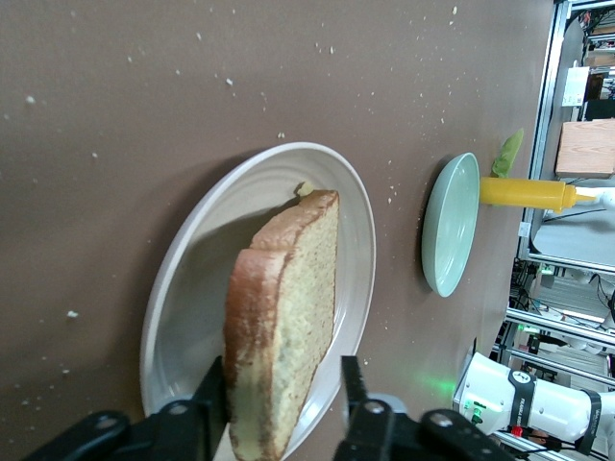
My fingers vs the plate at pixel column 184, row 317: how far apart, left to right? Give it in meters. From here, 0.051 m to the left.
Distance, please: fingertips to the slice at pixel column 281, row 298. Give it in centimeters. 4.4 cm, roughly.
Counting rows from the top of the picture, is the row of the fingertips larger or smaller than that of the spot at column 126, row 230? The row number is larger for the fingertips.
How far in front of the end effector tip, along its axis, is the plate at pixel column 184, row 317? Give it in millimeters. Estimated 18 mm.
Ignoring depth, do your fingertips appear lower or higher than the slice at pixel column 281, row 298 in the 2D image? In the 2D image, the fingertips appear lower than the slice at pixel column 281, row 298.
